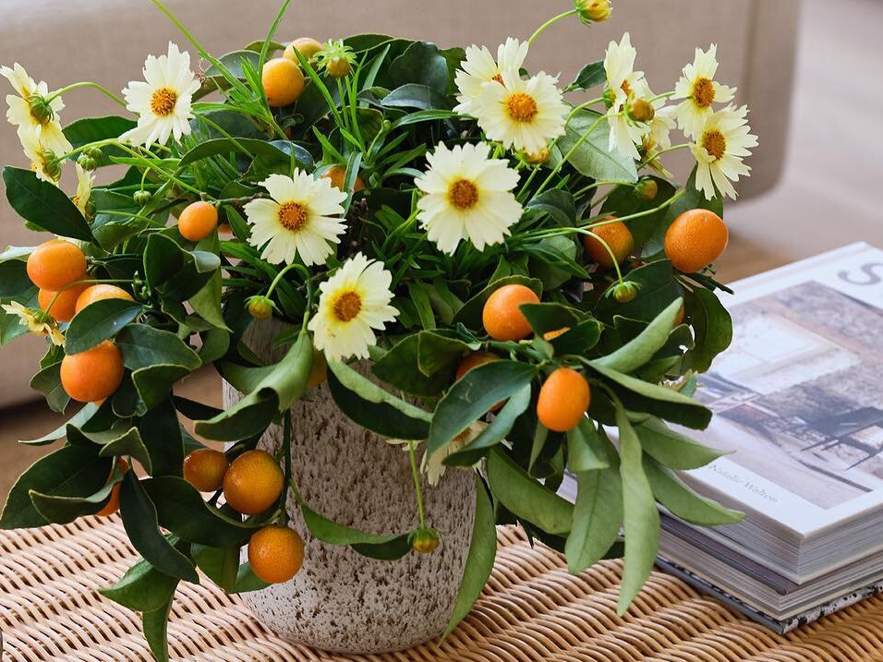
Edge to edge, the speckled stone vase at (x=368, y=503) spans 12cm.
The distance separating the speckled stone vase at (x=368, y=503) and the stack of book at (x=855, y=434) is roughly 30cm.
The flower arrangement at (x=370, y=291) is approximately 34cm in width.
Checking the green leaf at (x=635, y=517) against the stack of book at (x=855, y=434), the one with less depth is the green leaf.
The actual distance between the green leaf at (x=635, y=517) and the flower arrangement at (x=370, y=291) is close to 16cm.
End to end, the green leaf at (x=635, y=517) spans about 9cm.
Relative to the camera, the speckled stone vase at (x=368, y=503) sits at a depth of 134cm.
